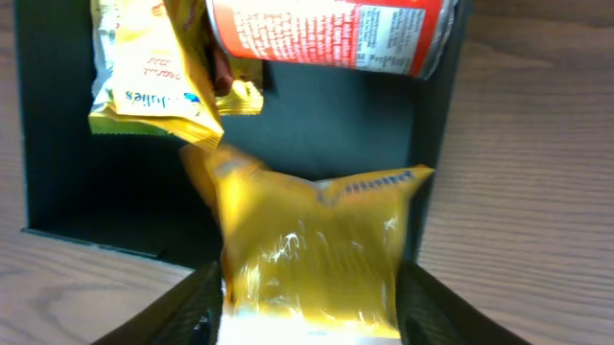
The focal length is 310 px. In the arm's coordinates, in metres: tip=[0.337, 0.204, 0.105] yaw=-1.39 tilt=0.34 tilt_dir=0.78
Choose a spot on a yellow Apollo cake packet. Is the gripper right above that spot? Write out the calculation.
Yellow Apollo cake packet: at (331, 305)
Going straight down, the gripper lands at: (303, 285)
Offset right in the picture: about 0.009 m
Offset up in the picture: about 0.000 m
Picture right, in the arm's axes = (cos(yaw), sin(yaw)) = (cos(-1.39), sin(-1.39)) = (0.180, -0.984)
Picture up, in the arm's axes = (-sin(yaw), cos(yaw)) = (0.984, 0.180)
Move = offset right * picture right + offset up * picture up = 0.009 * (0.180, -0.984) + 0.000 * (0.984, 0.180) = (0.002, -0.009) m
Goal = tip + move = (0.337, 0.204) + (0.002, -0.009) = (0.339, 0.195) m
Length of the move = sqrt(0.002^2 + (-0.009)^2) = 0.009 m
Lined up (within 0.02 m)? 0.009 < 0.02, so yes
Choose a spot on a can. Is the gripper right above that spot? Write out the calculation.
Can: at (367, 34)
Going straight down, the gripper lands at: (303, 285)
Offset right in the picture: about 0.016 m
Offset up in the picture: about 0.087 m
Picture right, in the arm's axes = (cos(yaw), sin(yaw)) = (cos(-1.39), sin(-1.39)) = (0.180, -0.984)
Picture up, in the arm's axes = (-sin(yaw), cos(yaw)) = (0.984, 0.180)
Move = offset right * picture right + offset up * picture up = 0.016 * (0.180, -0.984) + 0.087 * (0.984, 0.180) = (0.088, 0.000) m
Goal = tip + move = (0.337, 0.204) + (0.088, 0.000) = (0.425, 0.204) m
Length of the move = sqrt(0.088^2 + 0.000^2) = 0.088 m
Lined up (within 0.02 m)? 0.088 >= 0.02, so no
